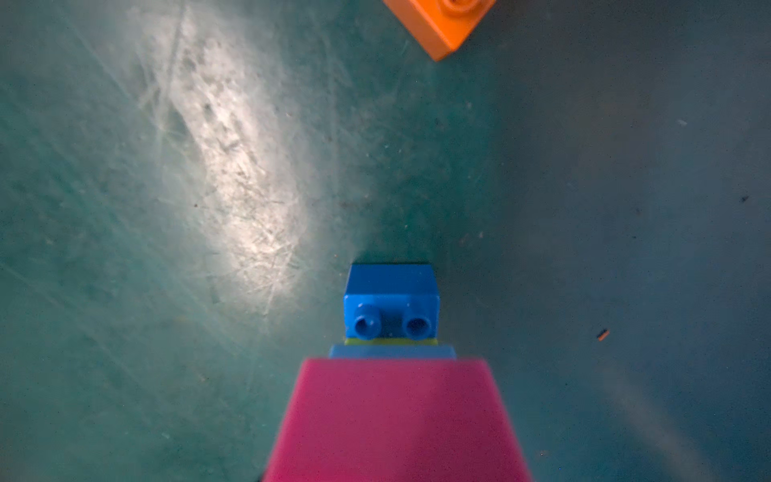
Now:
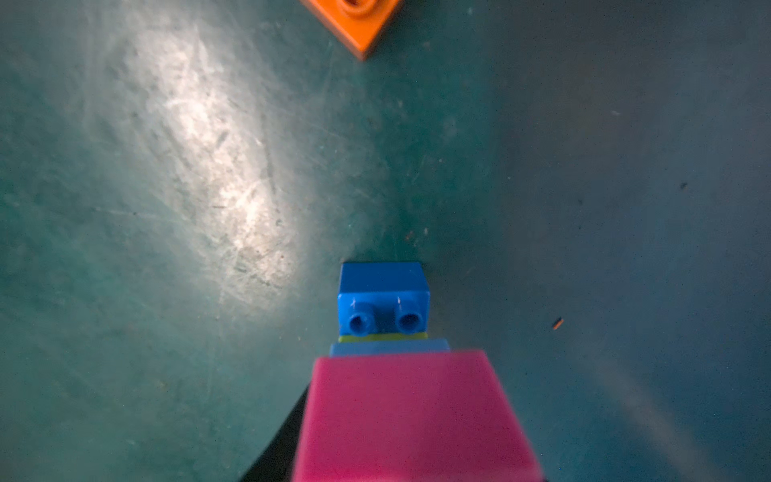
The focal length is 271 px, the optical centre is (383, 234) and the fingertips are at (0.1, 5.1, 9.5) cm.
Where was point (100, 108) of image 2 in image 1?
[174, 99]
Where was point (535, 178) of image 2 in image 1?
[594, 185]
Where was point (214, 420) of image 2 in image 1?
[250, 417]
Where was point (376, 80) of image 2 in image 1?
[448, 81]
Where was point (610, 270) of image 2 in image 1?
[661, 281]
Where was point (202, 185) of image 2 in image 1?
[265, 179]
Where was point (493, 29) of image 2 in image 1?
[568, 34]
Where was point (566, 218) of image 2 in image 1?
[621, 227]
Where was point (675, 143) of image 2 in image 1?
[740, 155]
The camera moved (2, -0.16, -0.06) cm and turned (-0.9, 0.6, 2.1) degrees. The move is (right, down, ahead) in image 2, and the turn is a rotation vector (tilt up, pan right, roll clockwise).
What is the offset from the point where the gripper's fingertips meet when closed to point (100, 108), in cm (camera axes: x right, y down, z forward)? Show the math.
Match in image 1: (174, 99)
Lens distortion: small
With the camera's turn undone = (174, 99) rotated by (0.9, -0.6, -2.1) degrees = (163, 100)
Disparity in x = 163 − 100 = 63 px
Pixels from centre = 163 − 383 = -220 px
Depth = (focal length × move right − pixels from centre × move ahead) / disparity = (271 × 2 − (-220) × (-0.06)) / 63 = (542 − 13.2) / 63 = 528.8 / 63 = 8.4 cm
Right of the camera ≈ -8.8 cm
Down from the camera ≈ -3.7 cm
From the fingertips = (right, down, depth) − fingertips = (-8.8, -3.7, 8.4) − (0.1, 5.1, 9.5) = (-8.9, -8.8, -1.1) cm
Is that point where the fingertips would close? no
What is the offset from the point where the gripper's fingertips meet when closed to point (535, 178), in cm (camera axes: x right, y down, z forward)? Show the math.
Match in image 1: (594, 185)
Lens distortion: small
With the camera's turn undone = (594, 185) rotated by (0.9, -0.6, -2.1) degrees = (588, 173)
Disparity in x = 588 − 535 = 53 px
Pixels from centre = 588 − 383 = 205 px
Depth = (focal length × move right − pixels from centre × move ahead) / disparity = (271 × 2 − 205 × (-0.06)) / 53 = (542 − (-12.3)) / 53 = 554.3 / 53 = 10.5 cm
Right of the camera ≈ 5.9 cm
Down from the camera ≈ -2.0 cm
From the fingertips = (right, down, depth) − fingertips = (5.9, -2.0, 10.5) − (0.1, 5.1, 9.5) = (5.8, -7.1, 1.0) cm
Is that point where the fingertips would close? no
